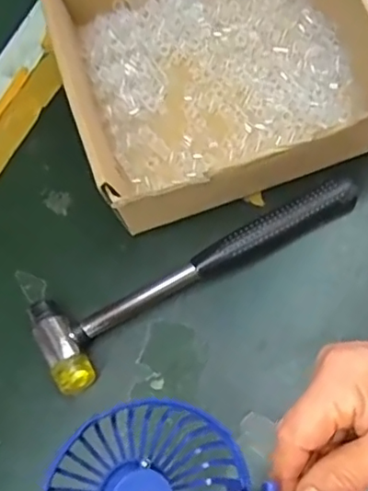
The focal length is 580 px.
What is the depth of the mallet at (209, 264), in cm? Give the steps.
Edge pixels: (33, 335), (356, 202)
Actual span ≈ 23.6 cm
Span in the image = √((356 − 33)² + (335 − 202)²) = 349 px
Depth = focal length × actual span ÷ span in the image = 580 × 23.6 ÷ 349 = 39.2 cm
